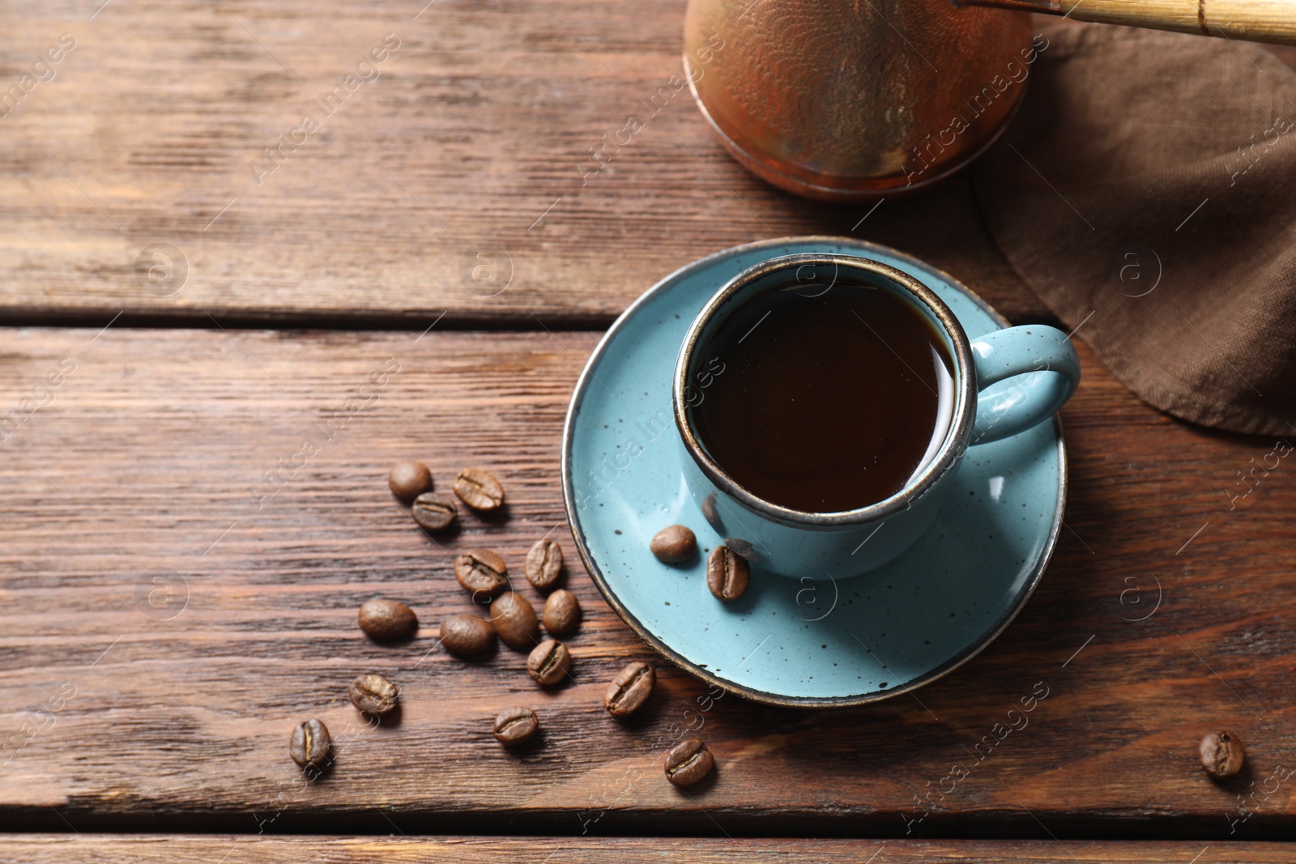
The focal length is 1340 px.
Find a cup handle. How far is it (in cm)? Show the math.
Pixel: (1030, 382)
Edges: (972, 443), (1059, 330)
Apparent span = sqrt((1059 - 972)^2 + (443 - 330)^2) = 143 px
True span ≈ 3.2 cm
Depth = focal length * true span / apparent span = 1340 * 3.2 / 143 = 30.0 cm
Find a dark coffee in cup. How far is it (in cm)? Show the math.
Pixel: (822, 394)
Edges: (684, 399), (954, 386)
Apparent span = sqrt((954 - 684)^2 + (399 - 386)^2) = 270 px
True span ≈ 6.1 cm
Depth = focal length * true span / apparent span = 1340 * 6.1 / 270 = 30.3 cm
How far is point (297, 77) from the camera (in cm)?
38.7
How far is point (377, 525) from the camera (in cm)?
35.3
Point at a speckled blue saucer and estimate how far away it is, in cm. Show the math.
Pixel: (784, 610)
Edges: (567, 432), (1017, 610)
Apparent span = sqrt((1017 - 567)^2 + (610 - 432)^2) = 484 px
True span ≈ 11.5 cm
Depth = focal length * true span / apparent span = 1340 * 11.5 / 484 = 31.8 cm
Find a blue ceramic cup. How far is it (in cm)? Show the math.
Pixel: (893, 522)
Edges: (695, 495), (1068, 339)
Apparent span = sqrt((1068 - 695)^2 + (495 - 339)^2) = 404 px
True span ≈ 8.9 cm
Depth = focal length * true span / apparent span = 1340 * 8.9 / 404 = 29.5 cm
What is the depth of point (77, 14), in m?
0.392
